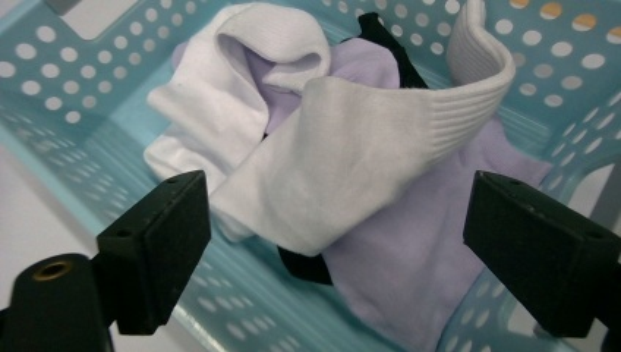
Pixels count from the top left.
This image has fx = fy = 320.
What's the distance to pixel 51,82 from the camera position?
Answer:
7.8 inches.
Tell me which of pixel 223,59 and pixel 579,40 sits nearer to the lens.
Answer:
It's pixel 579,40.
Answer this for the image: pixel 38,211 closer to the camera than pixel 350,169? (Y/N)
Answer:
N
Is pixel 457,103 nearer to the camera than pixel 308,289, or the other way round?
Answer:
The closer one is pixel 457,103.
